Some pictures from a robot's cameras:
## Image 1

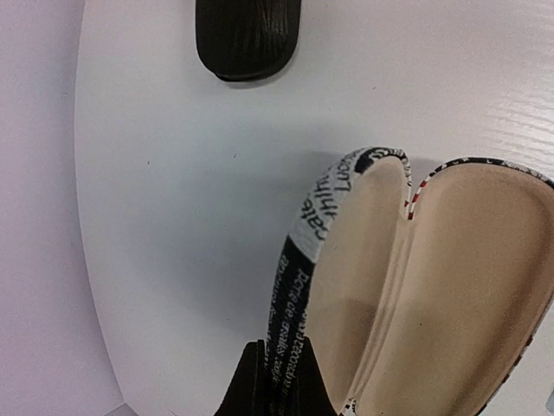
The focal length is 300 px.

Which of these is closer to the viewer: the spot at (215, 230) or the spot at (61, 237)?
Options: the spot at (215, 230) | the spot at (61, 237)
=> the spot at (215, 230)
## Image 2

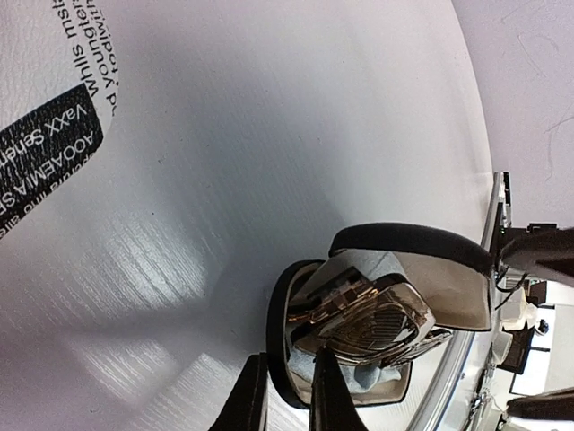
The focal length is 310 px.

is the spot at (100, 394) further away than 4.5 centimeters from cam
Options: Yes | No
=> Yes
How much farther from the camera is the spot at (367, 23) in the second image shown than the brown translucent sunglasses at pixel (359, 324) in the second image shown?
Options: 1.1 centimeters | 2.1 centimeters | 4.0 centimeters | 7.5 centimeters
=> 7.5 centimeters
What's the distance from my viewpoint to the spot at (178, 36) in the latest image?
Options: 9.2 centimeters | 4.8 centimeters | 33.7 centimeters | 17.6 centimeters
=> 9.2 centimeters
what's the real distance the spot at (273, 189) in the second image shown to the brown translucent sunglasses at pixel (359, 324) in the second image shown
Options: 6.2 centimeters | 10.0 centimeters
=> 6.2 centimeters
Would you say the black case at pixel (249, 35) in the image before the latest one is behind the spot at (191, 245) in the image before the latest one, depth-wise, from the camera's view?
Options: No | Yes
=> No
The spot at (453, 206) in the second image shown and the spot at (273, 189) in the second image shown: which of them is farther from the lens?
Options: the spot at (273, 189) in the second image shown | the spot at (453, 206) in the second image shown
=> the spot at (453, 206) in the second image shown
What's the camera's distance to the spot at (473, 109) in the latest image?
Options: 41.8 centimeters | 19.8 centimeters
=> 41.8 centimeters
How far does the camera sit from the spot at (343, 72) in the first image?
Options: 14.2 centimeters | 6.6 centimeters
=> 14.2 centimeters
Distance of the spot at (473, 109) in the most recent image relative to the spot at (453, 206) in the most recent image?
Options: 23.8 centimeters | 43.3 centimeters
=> 23.8 centimeters
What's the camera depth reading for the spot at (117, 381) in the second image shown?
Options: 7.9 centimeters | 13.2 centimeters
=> 7.9 centimeters
